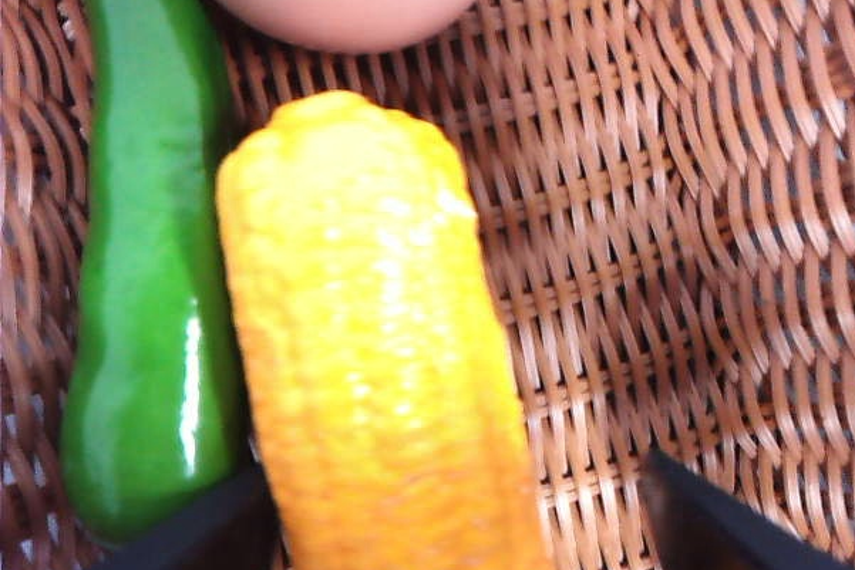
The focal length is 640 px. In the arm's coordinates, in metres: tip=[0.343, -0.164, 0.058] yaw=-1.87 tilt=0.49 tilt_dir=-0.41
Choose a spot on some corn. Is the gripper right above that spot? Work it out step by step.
Corn: at (386, 401)
Going straight down, the gripper lands at: (471, 470)
Offset right in the picture ~ -0.015 m
Offset up in the picture ~ 0.013 m
Picture right, in the arm's axes = (cos(yaw), sin(yaw)) = (cos(-1.87), sin(-1.87)) = (-0.295, -0.956)
Picture up, in the arm's axes = (-sin(yaw), cos(yaw)) = (0.956, -0.295)
Move = offset right * picture right + offset up * picture up = -0.015 * (-0.295, -0.956) + 0.013 * (0.956, -0.295) = (0.017, 0.011) m
Target = tip + move = (0.343, -0.164) + (0.017, 0.011) = (0.360, -0.153) m
Length of the move = sqrt(0.017**2 + 0.011**2) = 0.02025 m
Lined up (within 0.02 m)? 0.02025 >= 0.02, so no
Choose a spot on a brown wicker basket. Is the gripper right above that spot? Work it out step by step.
Brown wicker basket: at (683, 186)
Going straight down, the gripper lands at: (471, 470)
Offset right in the picture ~ 0.051 m
Offset up in the picture ~ 0.062 m
Picture right, in the arm's axes = (cos(yaw), sin(yaw)) = (cos(-1.87), sin(-1.87)) = (-0.295, -0.956)
Picture up, in the arm's axes = (-sin(yaw), cos(yaw)) = (0.956, -0.295)
Move = offset right * picture right + offset up * picture up = 0.051 * (-0.295, -0.956) + 0.062 * (0.956, -0.295) = (0.044, -0.067) m
Target = tip + move = (0.343, -0.164) + (0.044, -0.067) = (0.387, -0.231) m
Length of the move = sqrt(0.044**2 + (-0.067)**2) = 0.080 m
Lined up (within 0.02 m)? 0.080 >= 0.02, so no
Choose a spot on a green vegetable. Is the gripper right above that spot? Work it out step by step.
Green vegetable: at (144, 257)
Going straight down, the gripper lands at: (471, 470)
Offset right in the picture ~ -0.056 m
Offset up in the picture ~ 0.038 m
Picture right, in the arm's axes = (cos(yaw), sin(yaw)) = (cos(-1.87), sin(-1.87)) = (-0.295, -0.956)
Picture up, in the arm's axes = (-sin(yaw), cos(yaw)) = (0.956, -0.295)
Move = offset right * picture right + offset up * picture up = -0.056 * (-0.295, -0.956) + 0.038 * (0.956, -0.295) = (0.053, 0.042) m
Target = tip + move = (0.343, -0.164) + (0.053, 0.042) = (0.396, -0.122) m
Length of the move = sqrt(0.053**2 + 0.042**2) = 0.068 m
Lined up (within 0.02 m)? 0.068 >= 0.02, so no
